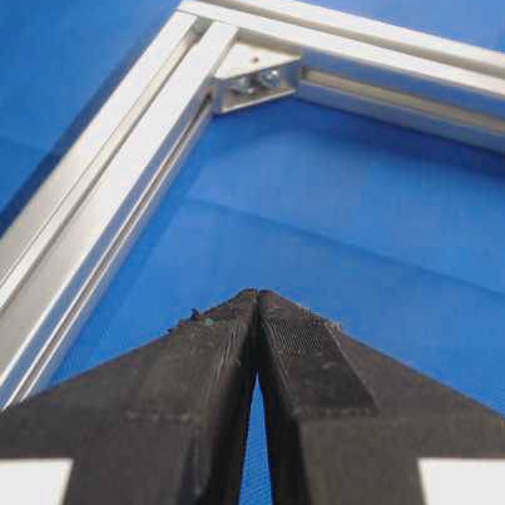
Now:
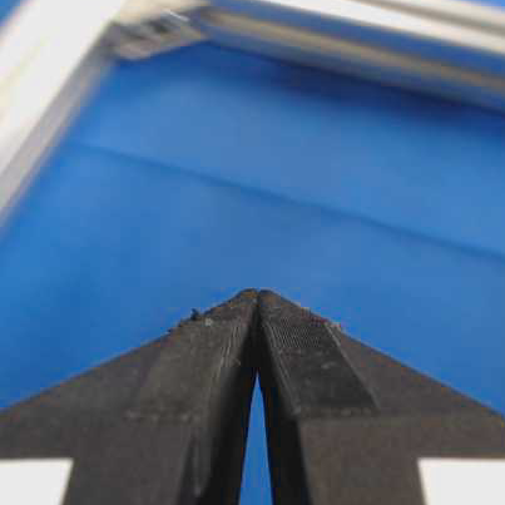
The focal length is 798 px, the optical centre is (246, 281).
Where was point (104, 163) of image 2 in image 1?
[203, 213]
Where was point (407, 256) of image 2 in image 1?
[498, 314]
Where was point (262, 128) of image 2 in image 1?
[353, 184]
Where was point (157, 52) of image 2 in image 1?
[251, 105]
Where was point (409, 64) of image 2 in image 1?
[496, 127]
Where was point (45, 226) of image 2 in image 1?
[149, 271]
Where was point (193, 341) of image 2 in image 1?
on the gripper
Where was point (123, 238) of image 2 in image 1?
[222, 286]
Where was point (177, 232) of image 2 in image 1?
[274, 282]
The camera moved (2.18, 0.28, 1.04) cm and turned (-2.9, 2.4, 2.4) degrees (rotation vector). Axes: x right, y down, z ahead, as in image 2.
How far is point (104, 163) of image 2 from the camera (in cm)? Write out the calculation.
In image 1: (203, 213)
Lens distortion: small
With the camera's turn undone = (203, 213) rotated by (2.9, -2.4, -2.4) degrees = (165, 174)
Parallax in x = 165 - 104 = 61 px
Pixels from centre = 165 - 246 = -81 px
Depth = (focal length * move right - pixels from centre * move ahead) / parallax = (798 * 2.18 - (-81) * 1.04) / 61 = (1739.64 - (-84.24)) / 61 = 1823.88 / 61 = 29.9 cm
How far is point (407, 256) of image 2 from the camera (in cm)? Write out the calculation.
In image 1: (498, 314)
Lens distortion: small
With the camera's turn undone = (498, 314) rotated by (2.9, -2.4, -2.4) degrees = (462, 264)
Parallax in x = 462 - 407 = 55 px
Pixels from centre = 462 - 246 = 216 px
Depth = (focal length * move right - pixels from centre * move ahead) / parallax = (798 * 2.18 - 216 * 1.04) / 55 = (1739.64 - 224.64) / 55 = 1515 / 55 = 27.5 cm
